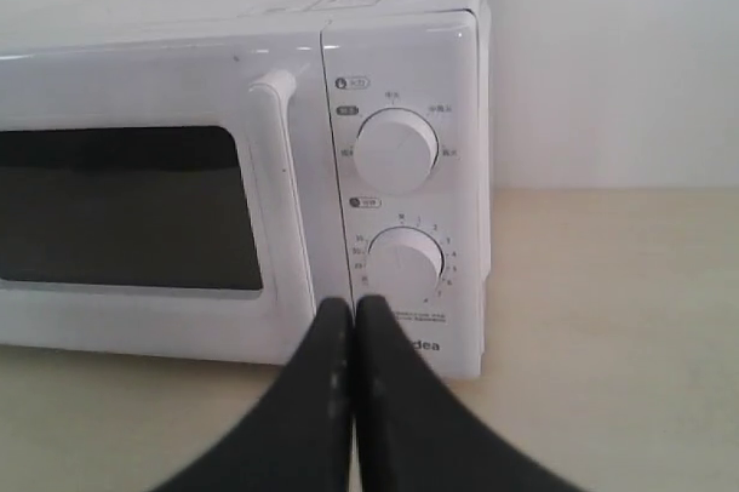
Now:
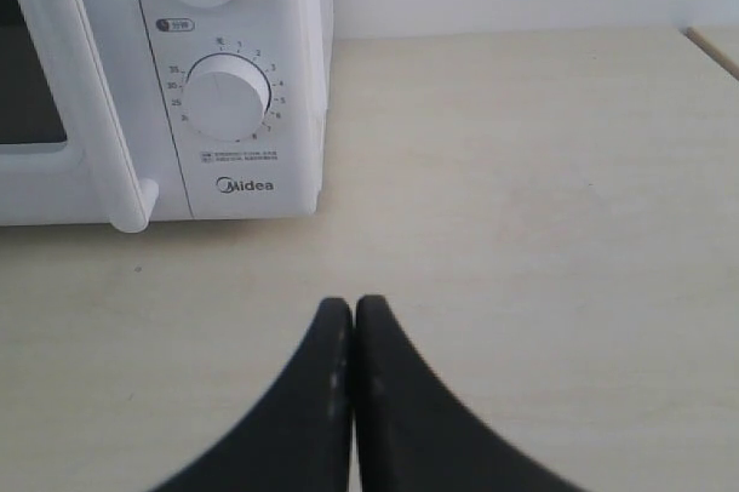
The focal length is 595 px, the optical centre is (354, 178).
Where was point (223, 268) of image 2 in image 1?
hidden
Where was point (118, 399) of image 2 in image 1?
out of view
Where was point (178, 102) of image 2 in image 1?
[361, 265]
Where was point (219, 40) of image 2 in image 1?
[401, 216]
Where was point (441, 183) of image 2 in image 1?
[610, 353]
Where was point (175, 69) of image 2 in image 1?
[360, 238]
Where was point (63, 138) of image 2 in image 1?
[259, 287]
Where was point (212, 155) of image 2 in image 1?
hidden
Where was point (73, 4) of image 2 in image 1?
[290, 190]
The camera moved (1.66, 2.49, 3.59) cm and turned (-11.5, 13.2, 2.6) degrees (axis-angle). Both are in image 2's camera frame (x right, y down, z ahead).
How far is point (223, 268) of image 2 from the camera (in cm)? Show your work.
Same point in image 1: hidden, so can't triangulate
Estimated depth ≈ 38.5 cm
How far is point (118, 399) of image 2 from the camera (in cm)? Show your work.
Same point in image 1: out of view, so can't triangulate
Estimated depth ≈ 30.8 cm
